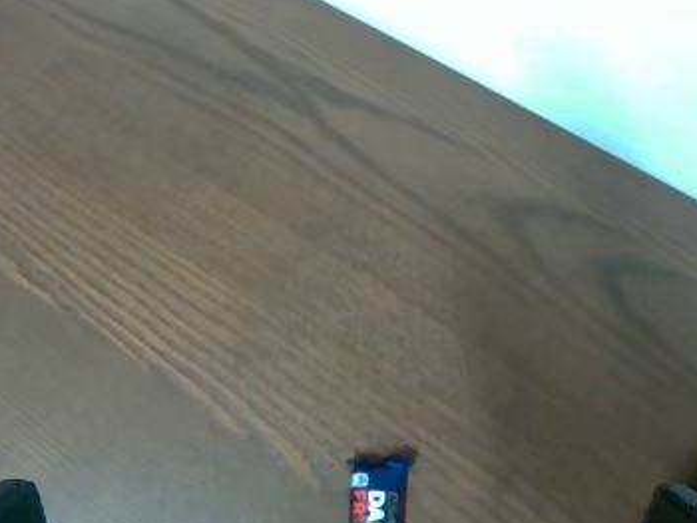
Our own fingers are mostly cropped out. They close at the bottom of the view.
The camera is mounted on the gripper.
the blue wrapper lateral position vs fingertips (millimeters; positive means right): 26
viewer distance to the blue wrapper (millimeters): 395
